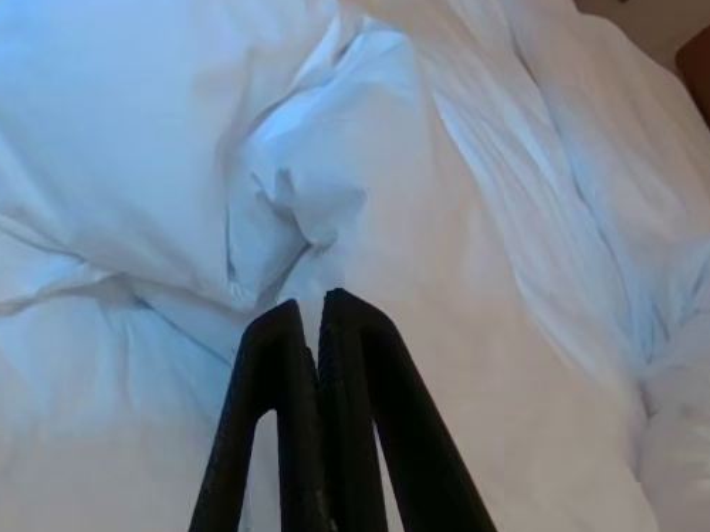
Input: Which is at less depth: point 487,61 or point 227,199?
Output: Going with point 227,199.
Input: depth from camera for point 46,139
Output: The depth is 49.8 cm.
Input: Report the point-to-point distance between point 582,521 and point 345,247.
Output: About 28.4 cm.
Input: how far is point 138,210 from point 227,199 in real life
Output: Around 5.1 cm.
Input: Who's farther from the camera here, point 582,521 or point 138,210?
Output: point 582,521
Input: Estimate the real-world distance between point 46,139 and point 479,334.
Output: I get 28.2 cm.
